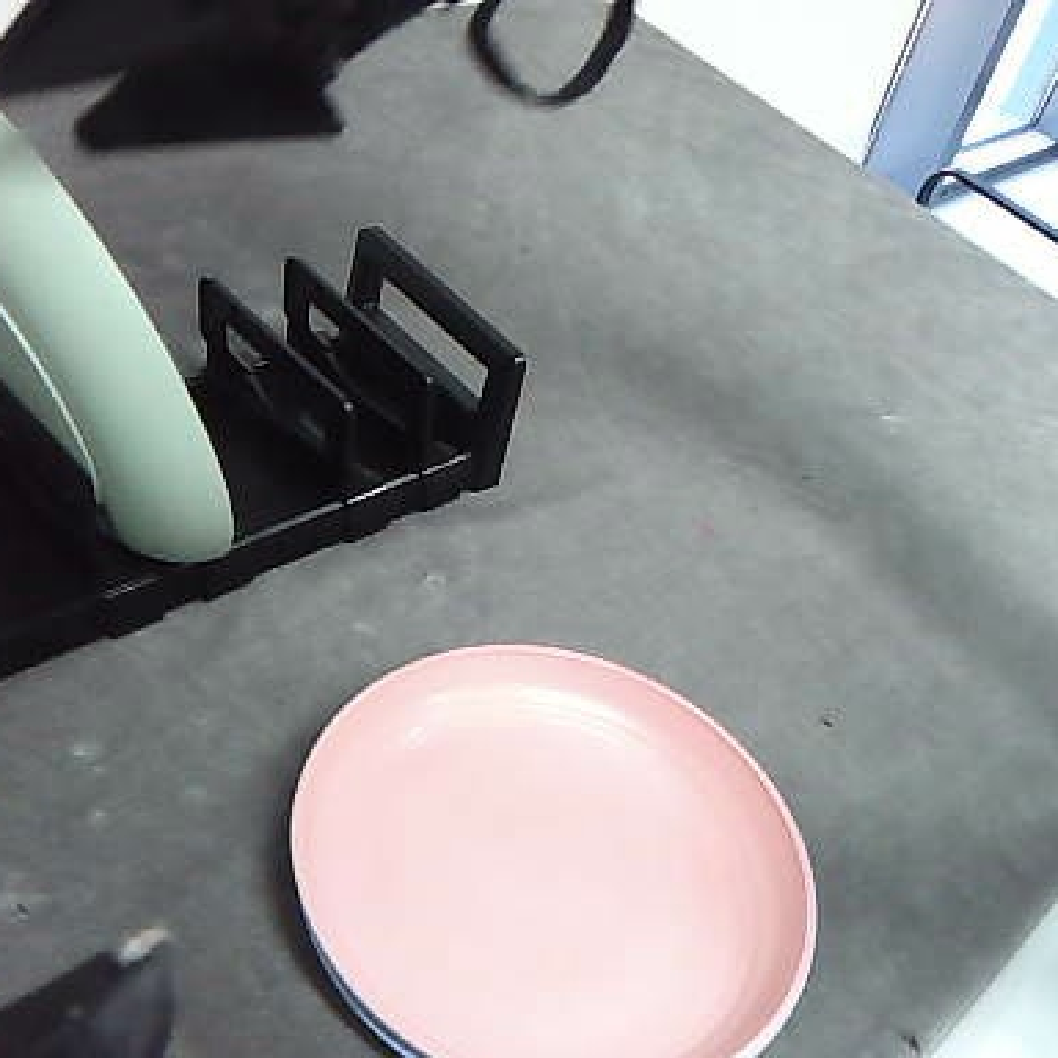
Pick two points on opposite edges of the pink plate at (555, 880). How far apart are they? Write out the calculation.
Actual span ≈ 20.0 cm
Edges: (310, 755), (795, 998)
Span in pixels = √((795 - 310)² + (998 - 755)²) = 542 px
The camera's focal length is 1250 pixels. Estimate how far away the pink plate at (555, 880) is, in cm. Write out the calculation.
Depth = focal length · actual span / span in pixels = 1250 · 20.0 / 542 = 46.1 cm
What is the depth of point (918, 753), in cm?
60.4
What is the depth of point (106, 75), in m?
0.38
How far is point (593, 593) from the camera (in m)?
0.62
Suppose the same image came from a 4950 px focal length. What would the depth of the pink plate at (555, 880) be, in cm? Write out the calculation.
Depth = focal length · actual span / span in pixels = 4950 · 20.0 / 542 = 182.7 cm
